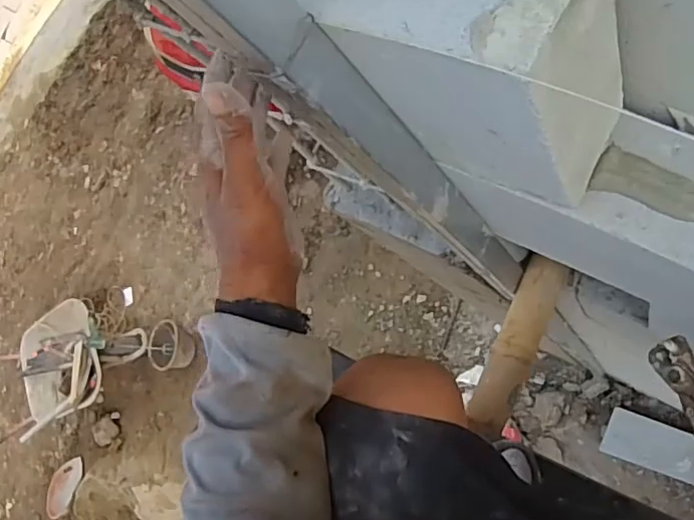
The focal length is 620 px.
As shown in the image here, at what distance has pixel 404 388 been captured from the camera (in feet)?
1.224

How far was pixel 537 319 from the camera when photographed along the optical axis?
2.536 ft

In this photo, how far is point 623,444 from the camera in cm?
223.8

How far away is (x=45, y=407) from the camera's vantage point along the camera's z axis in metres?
3.527

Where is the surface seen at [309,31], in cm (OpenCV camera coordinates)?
(-2.4, -12.1, 31.5)

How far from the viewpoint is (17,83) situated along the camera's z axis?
584.3cm

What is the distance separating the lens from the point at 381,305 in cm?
311.7

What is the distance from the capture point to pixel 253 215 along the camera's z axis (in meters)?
0.345

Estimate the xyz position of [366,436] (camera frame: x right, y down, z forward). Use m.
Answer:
(0.010, 0.105, 0.361)

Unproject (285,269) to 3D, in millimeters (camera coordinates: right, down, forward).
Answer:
(-37, 5, 371)

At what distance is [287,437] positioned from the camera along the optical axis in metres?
0.352

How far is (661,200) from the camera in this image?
39.9cm
